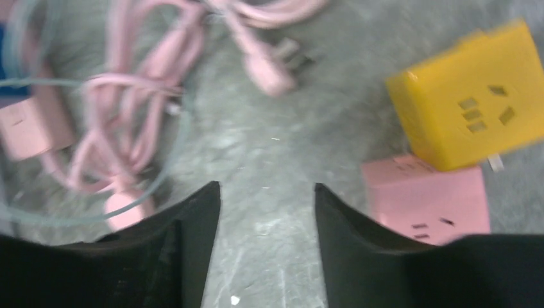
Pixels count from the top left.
**Question:** Does the pink power strip at pixel (427, 201) lie left or right of the jaws?
**Answer:** From what I can see, right.

